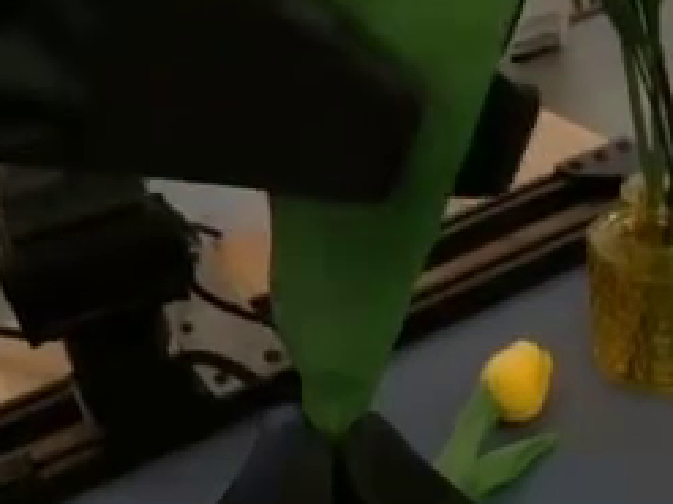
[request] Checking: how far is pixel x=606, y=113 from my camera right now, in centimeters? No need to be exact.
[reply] Roughly 257 centimeters.
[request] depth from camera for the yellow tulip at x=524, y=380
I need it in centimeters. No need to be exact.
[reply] Roughly 44 centimeters.
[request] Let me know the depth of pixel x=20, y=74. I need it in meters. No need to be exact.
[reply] Roughly 0.11 meters.
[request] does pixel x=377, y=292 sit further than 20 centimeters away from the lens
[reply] No.
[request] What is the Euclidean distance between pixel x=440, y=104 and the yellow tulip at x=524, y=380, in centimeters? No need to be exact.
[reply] Roughly 36 centimeters.
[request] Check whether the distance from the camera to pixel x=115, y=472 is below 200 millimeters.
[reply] No.
